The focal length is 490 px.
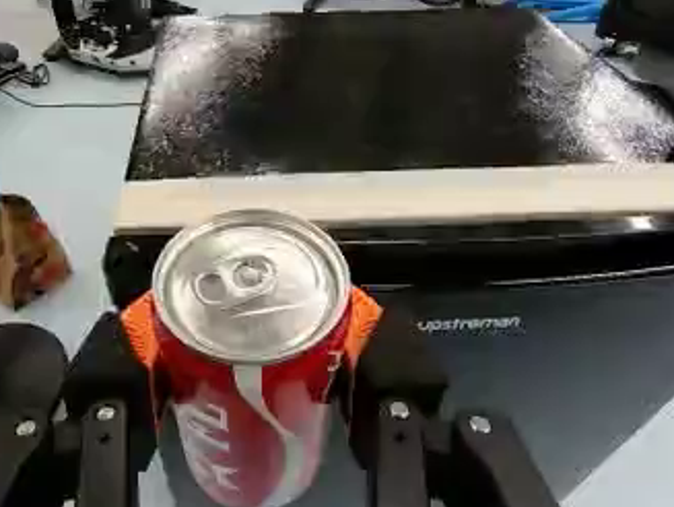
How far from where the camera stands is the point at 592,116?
457 millimetres

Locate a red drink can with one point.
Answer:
(248,415)

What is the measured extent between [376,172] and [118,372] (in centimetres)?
26.8

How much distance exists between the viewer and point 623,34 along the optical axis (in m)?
1.900

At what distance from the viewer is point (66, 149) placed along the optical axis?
1649 millimetres

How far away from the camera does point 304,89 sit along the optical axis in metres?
0.450

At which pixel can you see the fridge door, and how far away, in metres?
(559,374), 0.434 metres

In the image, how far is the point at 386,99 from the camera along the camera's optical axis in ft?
1.468

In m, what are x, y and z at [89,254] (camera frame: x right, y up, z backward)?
(-0.699, -0.006, -1.306)

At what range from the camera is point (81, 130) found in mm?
1730

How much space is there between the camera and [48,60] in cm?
211.7

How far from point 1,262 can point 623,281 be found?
1.240 m

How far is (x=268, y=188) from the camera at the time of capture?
33.9 cm

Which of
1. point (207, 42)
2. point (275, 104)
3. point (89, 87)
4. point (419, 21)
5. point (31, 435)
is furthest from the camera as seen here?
point (89, 87)

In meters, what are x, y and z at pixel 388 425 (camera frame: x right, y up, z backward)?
(0.012, -0.042, -0.131)

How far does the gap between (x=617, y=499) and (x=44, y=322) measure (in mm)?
1272

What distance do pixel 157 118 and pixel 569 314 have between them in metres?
0.343

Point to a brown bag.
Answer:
(19,254)

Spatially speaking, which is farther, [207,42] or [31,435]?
[207,42]

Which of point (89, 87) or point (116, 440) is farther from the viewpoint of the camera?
point (89, 87)
